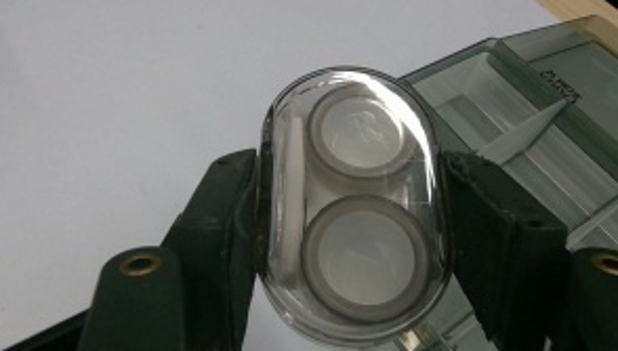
Which is the far one, the point at (394, 198) or the point at (66, 146)?
Options: the point at (394, 198) | the point at (66, 146)
Answer: the point at (66, 146)
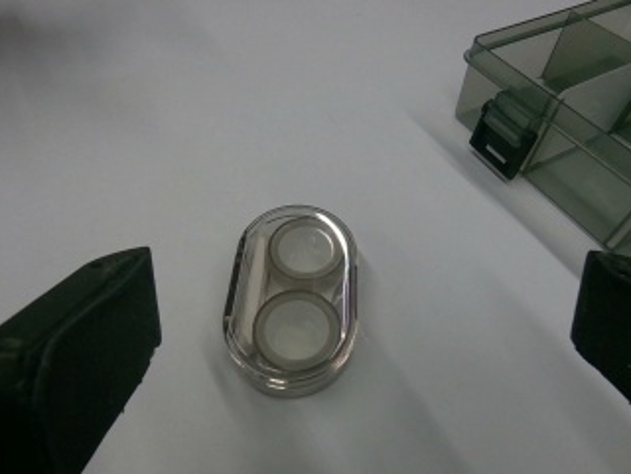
Which is the far one, the point at (245, 89) or the point at (490, 151)?
Options: the point at (490, 151) | the point at (245, 89)
Answer: the point at (245, 89)
